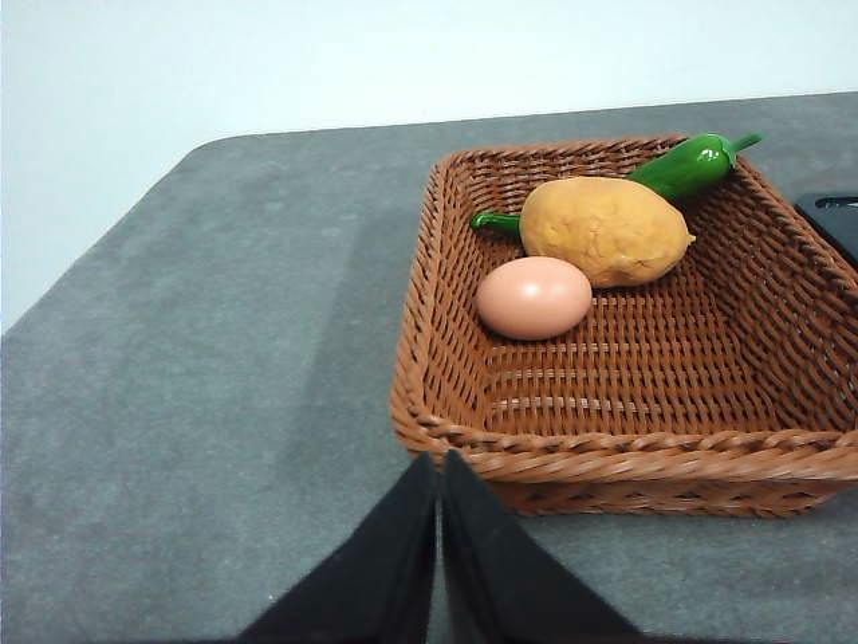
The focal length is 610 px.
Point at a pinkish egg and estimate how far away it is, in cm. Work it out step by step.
Pixel: (532, 295)
Endpoints: (476, 298), (591, 298)
Apparent span = 591 − 476 = 115 px
Actual span ≈ 5.9 cm
Depth = focal length × actual span ÷ apparent span = 610 × 5.9 ÷ 115 = 31.3 cm
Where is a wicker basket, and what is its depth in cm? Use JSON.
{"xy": [444, 337], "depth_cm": 27.1}
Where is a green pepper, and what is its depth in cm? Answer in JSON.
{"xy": [681, 167], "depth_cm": 36.7}
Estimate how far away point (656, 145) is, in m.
0.410
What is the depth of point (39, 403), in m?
0.326
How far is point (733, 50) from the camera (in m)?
0.650
